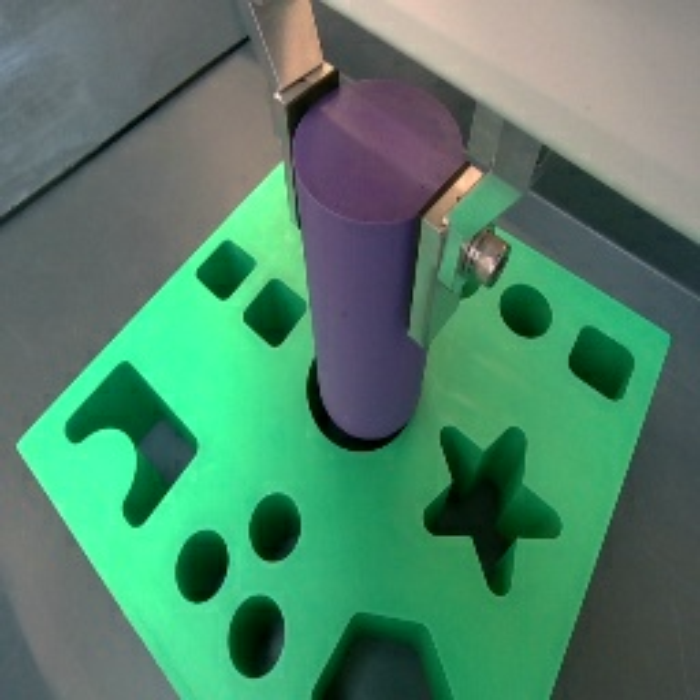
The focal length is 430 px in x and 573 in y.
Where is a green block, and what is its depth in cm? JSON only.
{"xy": [252, 556], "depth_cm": 17.5}
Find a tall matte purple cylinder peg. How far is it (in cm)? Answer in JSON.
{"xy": [370, 157], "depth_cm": 12.4}
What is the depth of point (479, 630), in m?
0.160
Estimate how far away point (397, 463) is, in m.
0.189
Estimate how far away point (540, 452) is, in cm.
18.9
